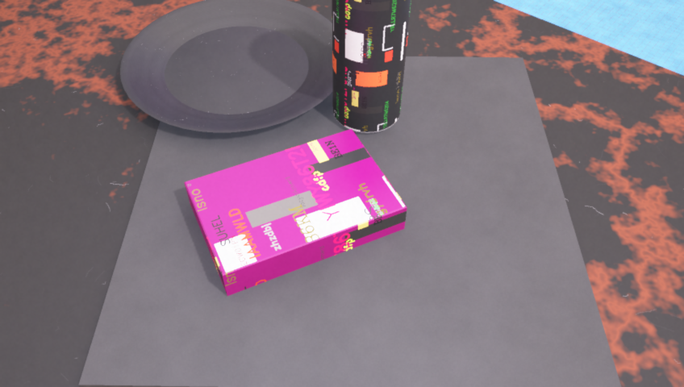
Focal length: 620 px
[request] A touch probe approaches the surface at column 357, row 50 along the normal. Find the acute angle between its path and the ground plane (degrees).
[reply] 0 deg
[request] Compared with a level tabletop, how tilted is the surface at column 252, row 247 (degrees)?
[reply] 0 deg
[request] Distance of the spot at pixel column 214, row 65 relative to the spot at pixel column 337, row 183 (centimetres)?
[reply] 18.8 centimetres
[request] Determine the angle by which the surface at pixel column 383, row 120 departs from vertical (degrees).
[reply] 0 deg
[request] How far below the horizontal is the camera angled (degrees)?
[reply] 49 deg
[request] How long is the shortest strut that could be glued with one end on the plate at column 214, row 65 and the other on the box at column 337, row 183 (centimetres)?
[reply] 3.6 centimetres
